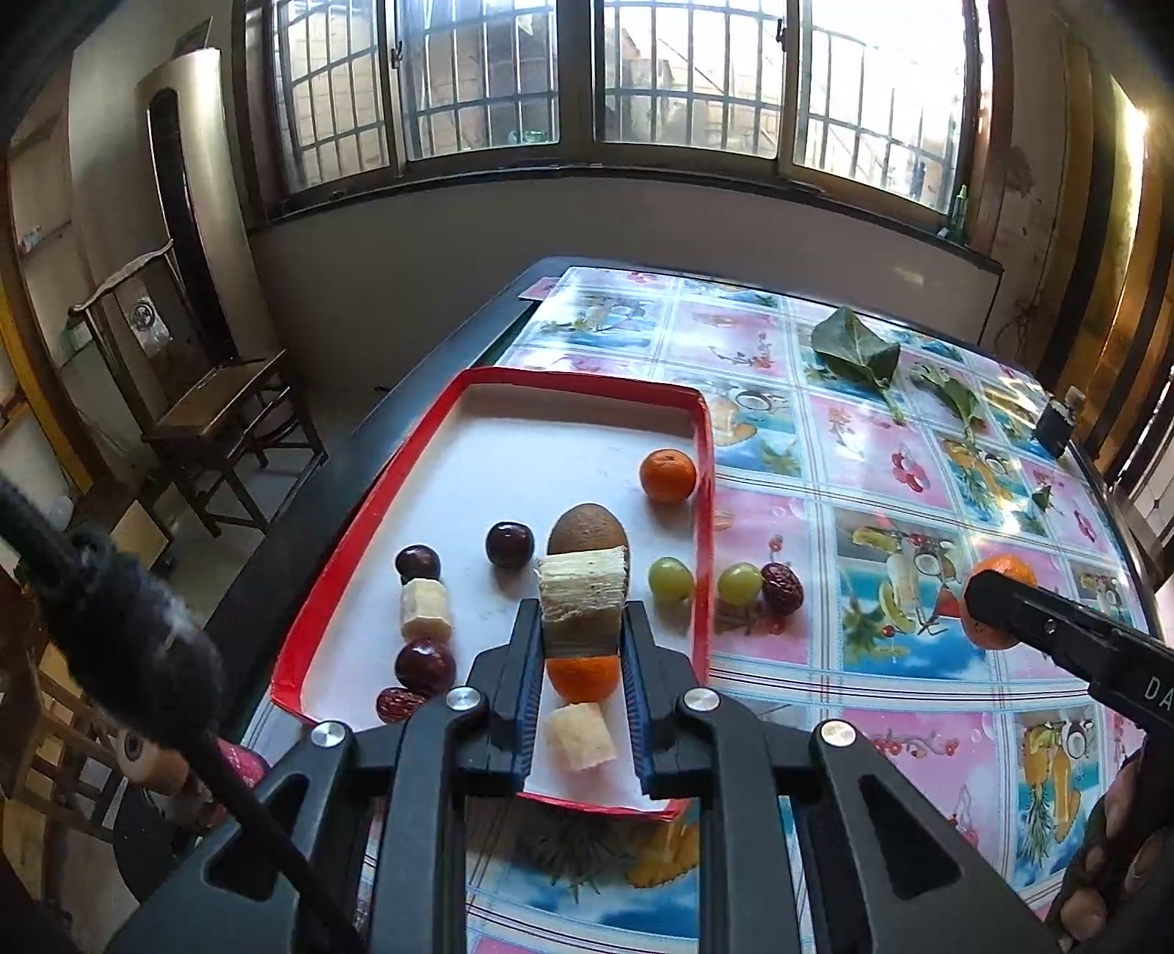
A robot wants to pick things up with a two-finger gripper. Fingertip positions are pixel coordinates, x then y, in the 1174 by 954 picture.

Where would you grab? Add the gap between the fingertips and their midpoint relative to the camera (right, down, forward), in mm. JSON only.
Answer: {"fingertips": [[498, 517], [529, 600]], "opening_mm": 62, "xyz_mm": [-39, 33, 251]}

